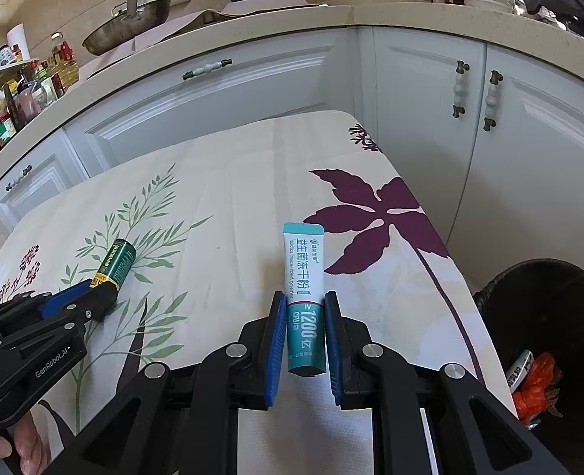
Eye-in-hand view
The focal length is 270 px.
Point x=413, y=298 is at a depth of 14 centimetres.
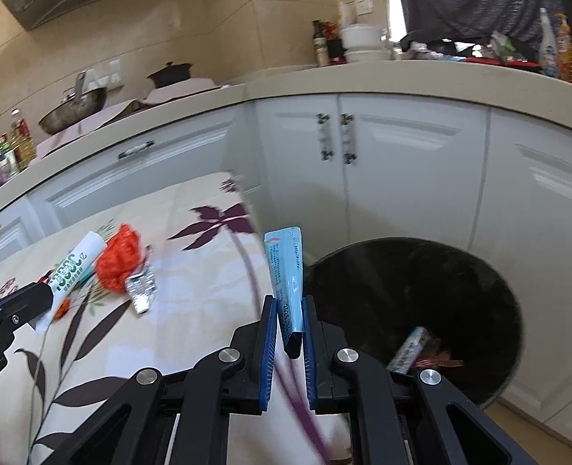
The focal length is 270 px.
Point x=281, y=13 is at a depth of 79 centimetres.
